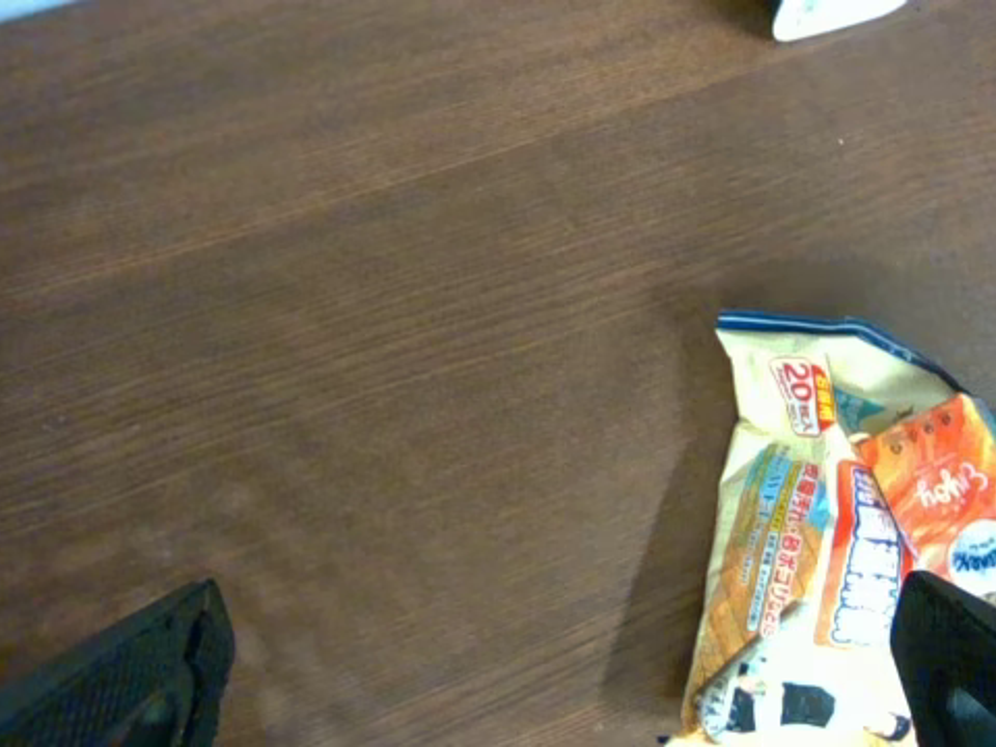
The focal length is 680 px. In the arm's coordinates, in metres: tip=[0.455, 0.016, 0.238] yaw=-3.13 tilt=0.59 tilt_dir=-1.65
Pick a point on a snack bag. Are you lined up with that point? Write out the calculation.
Snack bag: pixel (972, 515)
Spot straight below the gripper: (535, 506)
Offset right in the image ≈ 0.183 m
Offset up in the image ≈ 0.001 m
Image right, in the arm's axes = (cos(yaw), sin(yaw)) = (cos(-3.13), sin(-3.13)) = (-1.000, -0.012)
Image up, in the arm's axes = (-sin(yaw), cos(yaw)) = (0.012, -1.000)
Move = offset right * image right + offset up * image up = 0.183 * (-1.000, -0.012) + 0.001 * (0.012, -1.000) = (-0.183, -0.003) m
Target = tip + move = (0.455, 0.016) + (-0.183, -0.003) = (0.272, 0.013) m
Distance to move = sqrt((-0.183)^2 + (-0.003)^2) = 0.183 m
Lined up (within 0.02 m)? 0.183 >= 0.02, so no
